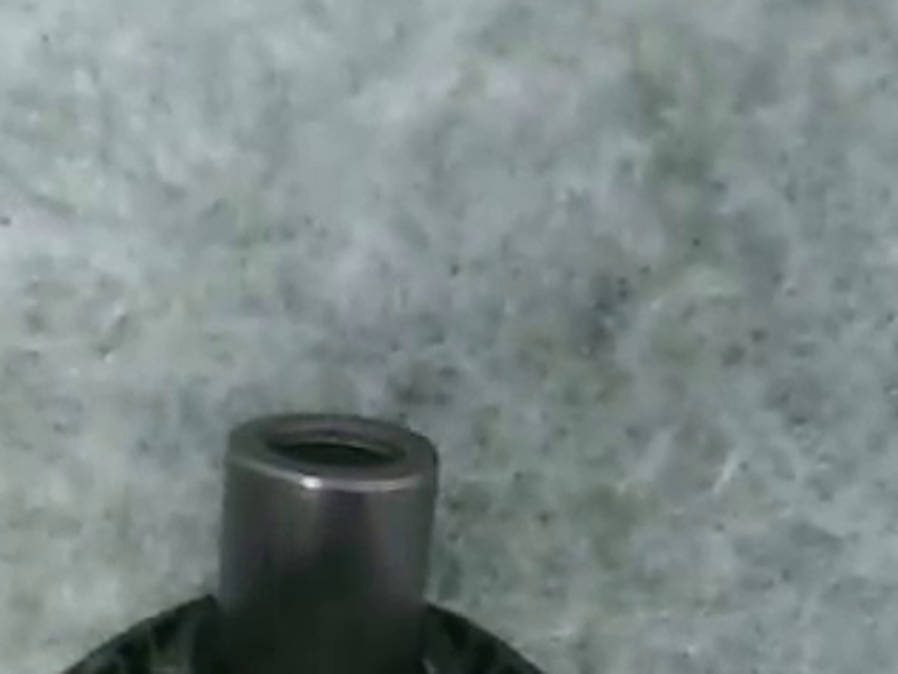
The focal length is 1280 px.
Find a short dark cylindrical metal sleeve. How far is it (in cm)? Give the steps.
Position in the image: (330, 494)
Edge pixels: (218, 621), (419, 638)
Apparent size = sqrt((419 - 218)^2 + (638 - 621)^2) = 202 px
Real size: about 1.9 cm
Distance from the camera = focal length * real size / apparent size = 1280 * 1.9 / 202 = 12.0 cm
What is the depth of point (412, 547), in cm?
11.6
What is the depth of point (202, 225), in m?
0.127
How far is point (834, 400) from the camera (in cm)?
13.5
